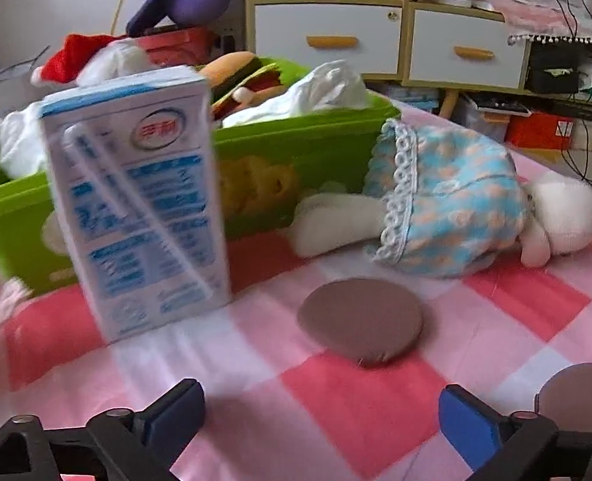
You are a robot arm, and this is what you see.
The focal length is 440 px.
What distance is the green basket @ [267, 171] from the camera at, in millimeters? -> about 232 millimeters
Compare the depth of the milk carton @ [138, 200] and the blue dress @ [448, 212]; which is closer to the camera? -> the milk carton
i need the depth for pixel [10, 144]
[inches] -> about 8.1 inches
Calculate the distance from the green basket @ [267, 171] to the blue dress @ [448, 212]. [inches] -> about 3.8 inches
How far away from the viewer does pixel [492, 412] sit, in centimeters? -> about 10.7 centimeters
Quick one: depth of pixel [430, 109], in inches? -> about 46.3 inches
